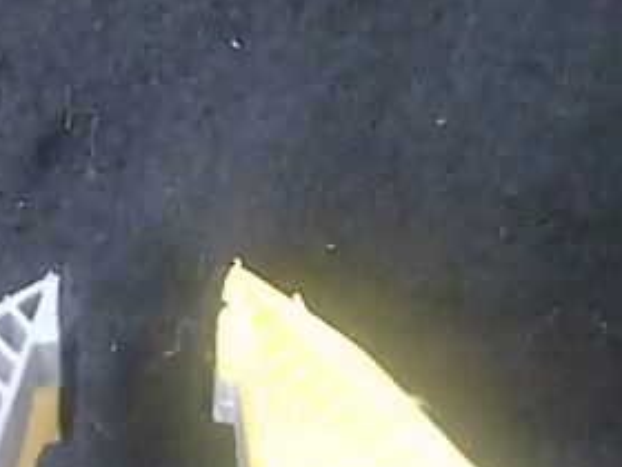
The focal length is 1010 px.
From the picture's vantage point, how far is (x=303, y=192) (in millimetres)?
140

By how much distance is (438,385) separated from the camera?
0.471 ft

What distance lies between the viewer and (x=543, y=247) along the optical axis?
145 mm

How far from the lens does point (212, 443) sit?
14.0cm

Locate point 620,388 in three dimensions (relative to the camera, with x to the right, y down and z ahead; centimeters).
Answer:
(4.2, 2.1, 14.7)

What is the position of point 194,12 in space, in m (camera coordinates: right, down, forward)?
(-0.016, -0.030, 0.137)

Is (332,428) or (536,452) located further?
(536,452)

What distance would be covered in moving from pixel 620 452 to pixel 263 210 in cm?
5.8

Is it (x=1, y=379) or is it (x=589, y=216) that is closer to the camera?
(x=1, y=379)

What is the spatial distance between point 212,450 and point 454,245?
4.3 centimetres

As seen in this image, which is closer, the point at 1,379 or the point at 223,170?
the point at 1,379

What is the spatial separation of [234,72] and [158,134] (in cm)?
1.4

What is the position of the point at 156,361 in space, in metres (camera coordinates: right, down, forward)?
(-0.021, 0.018, 0.139)

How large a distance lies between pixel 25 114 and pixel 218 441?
0.052 meters

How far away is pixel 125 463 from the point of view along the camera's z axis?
0.455 feet

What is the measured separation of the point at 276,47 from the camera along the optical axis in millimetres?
139

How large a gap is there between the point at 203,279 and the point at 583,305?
52mm

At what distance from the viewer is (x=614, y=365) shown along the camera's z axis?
14.7 centimetres

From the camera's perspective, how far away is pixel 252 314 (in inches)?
4.76

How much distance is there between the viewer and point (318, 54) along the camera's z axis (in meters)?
0.139

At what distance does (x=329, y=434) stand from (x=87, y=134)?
0.187ft
